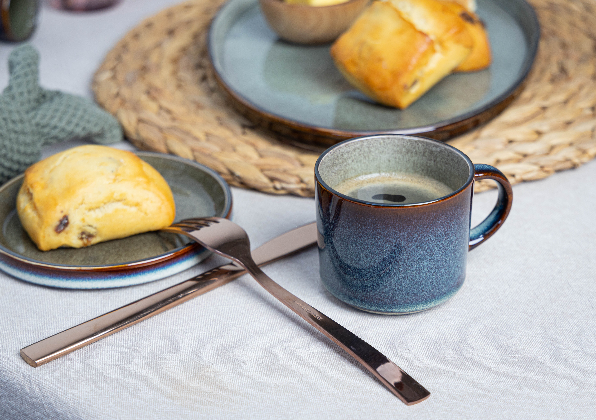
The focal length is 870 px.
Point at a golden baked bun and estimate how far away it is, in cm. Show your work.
Location: (92, 198)
Edges: (17, 204), (170, 192)
Span in the image = sqrt((170 - 17)^2 + (204 - 192)^2) = 153 px
Real span ≈ 8.2 cm
Depth = focal length * real span / span in the image = 870 * 8.2 / 153 = 46.6 cm
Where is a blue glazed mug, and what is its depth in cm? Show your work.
Location: (397, 230)
Edges: (323, 284), (484, 164)
Span in the image = sqrt((484 - 323)^2 + (284 - 164)^2) = 201 px
Real span ≈ 9.3 cm
Depth = focal length * real span / span in the image = 870 * 9.3 / 201 = 40.3 cm
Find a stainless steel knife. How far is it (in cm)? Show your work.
Location: (161, 300)
Edges: (25, 360), (314, 231)
Span in the image = sqrt((314 - 25)^2 + (360 - 231)^2) = 316 px
Real span ≈ 15.4 cm
Depth = focal length * real span / span in the image = 870 * 15.4 / 316 = 42.4 cm
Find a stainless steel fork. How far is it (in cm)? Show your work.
Location: (345, 339)
Edges: (186, 220), (424, 398)
Span in the image = sqrt((424 - 186)^2 + (398 - 220)^2) = 297 px
Real span ≈ 14.1 cm
Depth = focal length * real span / span in the image = 870 * 14.1 / 297 = 41.3 cm
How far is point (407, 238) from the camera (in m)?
0.390
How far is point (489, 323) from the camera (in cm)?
41.9
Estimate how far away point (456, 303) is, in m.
0.432
